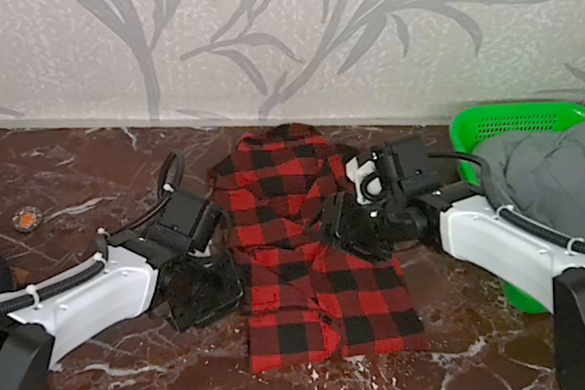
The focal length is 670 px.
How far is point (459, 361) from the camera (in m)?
0.954
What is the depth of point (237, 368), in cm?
94.7
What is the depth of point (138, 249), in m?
0.691
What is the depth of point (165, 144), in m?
1.229
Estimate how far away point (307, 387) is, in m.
0.929
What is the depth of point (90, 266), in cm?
62.5
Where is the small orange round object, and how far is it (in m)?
(25, 219), 1.106 m
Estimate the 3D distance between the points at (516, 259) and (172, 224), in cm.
36.1
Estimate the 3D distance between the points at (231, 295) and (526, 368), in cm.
44.9
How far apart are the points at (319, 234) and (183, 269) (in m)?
0.251
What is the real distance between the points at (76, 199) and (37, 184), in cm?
8.0
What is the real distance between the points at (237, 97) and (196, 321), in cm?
52.4
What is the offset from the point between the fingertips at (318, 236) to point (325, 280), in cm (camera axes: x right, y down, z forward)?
1.1, 6.4, 0.2
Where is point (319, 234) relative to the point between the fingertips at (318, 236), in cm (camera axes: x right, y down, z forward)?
-0.8, -0.8, -7.8
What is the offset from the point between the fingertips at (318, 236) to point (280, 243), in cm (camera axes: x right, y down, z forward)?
-5.2, 1.5, 6.0
